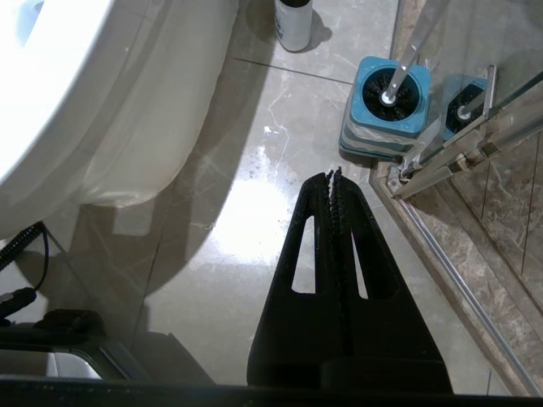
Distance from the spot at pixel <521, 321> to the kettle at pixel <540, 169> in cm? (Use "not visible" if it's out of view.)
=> not visible
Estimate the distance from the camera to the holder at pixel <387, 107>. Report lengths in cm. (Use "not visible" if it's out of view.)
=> approximately 48.4 centimetres
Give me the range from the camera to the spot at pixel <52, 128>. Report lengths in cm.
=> approximately 25.6 centimetres
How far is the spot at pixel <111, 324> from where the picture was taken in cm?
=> approximately 59.2 centimetres
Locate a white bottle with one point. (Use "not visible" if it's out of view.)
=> <293, 23>
